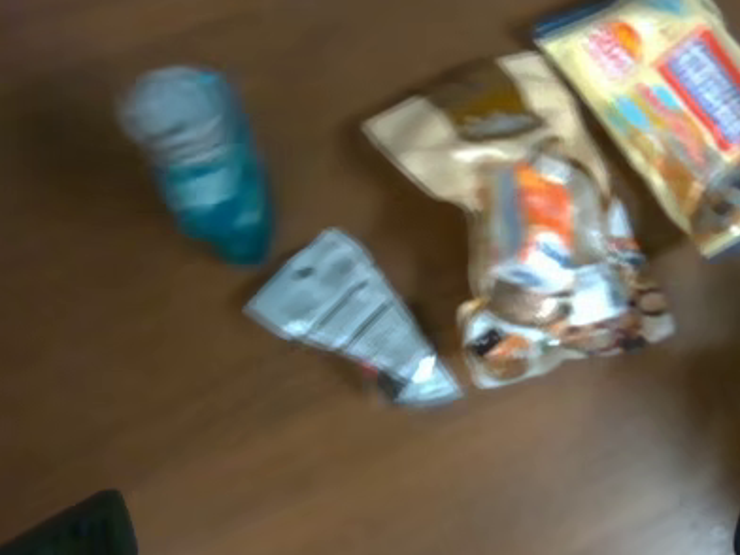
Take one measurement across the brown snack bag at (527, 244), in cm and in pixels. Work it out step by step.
True span ≈ 21.6 cm
Endpoints: (453, 74), (577, 358)
Span in the image = √((577 − 453)² + (358 − 74)²) = 310 px
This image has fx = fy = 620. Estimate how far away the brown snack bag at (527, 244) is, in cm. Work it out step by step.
Distance from the camera = focal length × true span ÷ span in the image = 620 × 21.6 ÷ 310 = 43.2 cm
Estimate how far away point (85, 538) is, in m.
0.082
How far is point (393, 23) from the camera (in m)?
0.447
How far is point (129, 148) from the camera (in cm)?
40.6
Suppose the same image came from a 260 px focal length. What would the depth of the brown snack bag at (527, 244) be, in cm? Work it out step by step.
Distance from the camera = focal length × true span ÷ span in the image = 260 × 21.6 ÷ 310 = 18.1 cm
